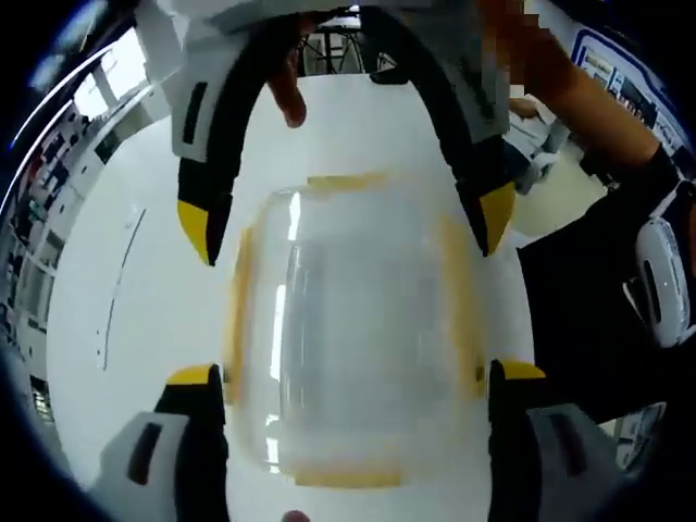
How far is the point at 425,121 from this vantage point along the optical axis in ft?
1.10

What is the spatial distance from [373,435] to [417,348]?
8.7cm

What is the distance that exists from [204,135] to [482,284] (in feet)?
0.82

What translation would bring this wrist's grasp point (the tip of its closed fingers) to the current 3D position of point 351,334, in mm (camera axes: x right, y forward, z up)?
(1, 68, -14)

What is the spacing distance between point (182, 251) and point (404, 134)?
0.36m

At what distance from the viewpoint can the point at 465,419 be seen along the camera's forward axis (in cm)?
15.3

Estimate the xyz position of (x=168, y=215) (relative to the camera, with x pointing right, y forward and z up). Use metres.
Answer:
(-0.284, 0.261, 0.068)

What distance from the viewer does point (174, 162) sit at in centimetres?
32.3

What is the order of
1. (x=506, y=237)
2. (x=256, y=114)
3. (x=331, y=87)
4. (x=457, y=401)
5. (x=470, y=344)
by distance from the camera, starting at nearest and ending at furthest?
(x=457, y=401)
(x=470, y=344)
(x=506, y=237)
(x=256, y=114)
(x=331, y=87)

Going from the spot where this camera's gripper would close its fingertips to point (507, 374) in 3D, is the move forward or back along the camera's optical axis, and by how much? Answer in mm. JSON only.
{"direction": "back", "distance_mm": 50}

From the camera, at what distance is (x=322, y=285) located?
0.696 feet

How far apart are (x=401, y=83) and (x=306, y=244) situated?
47.2 cm

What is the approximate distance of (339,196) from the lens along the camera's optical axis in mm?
258

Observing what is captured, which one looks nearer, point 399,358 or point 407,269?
point 399,358

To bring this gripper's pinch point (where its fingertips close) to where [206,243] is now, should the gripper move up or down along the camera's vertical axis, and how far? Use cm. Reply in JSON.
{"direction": "up", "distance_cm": 6.0}

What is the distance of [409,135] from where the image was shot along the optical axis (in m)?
0.31

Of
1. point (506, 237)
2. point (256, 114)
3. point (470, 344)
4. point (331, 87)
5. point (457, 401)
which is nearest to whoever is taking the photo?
point (457, 401)

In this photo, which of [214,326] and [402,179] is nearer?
[214,326]

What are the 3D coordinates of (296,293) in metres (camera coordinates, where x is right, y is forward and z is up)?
(-0.054, 0.209, -0.031)

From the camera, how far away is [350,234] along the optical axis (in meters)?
0.23

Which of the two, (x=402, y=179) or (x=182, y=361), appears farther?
(x=402, y=179)

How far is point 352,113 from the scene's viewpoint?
34.1cm

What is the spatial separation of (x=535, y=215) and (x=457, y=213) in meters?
1.48

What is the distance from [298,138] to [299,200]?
133 mm

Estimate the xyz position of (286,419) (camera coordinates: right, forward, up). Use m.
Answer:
(-0.058, 0.158, -0.138)

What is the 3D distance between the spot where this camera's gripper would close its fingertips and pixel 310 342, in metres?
0.08

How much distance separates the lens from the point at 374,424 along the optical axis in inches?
6.17
